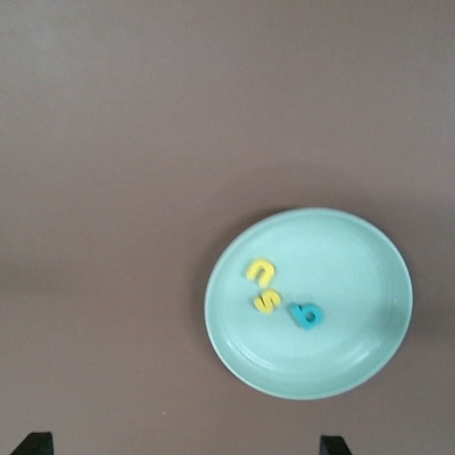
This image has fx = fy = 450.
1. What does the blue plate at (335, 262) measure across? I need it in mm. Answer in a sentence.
The breadth of the blue plate at (335, 262) is about 197 mm.
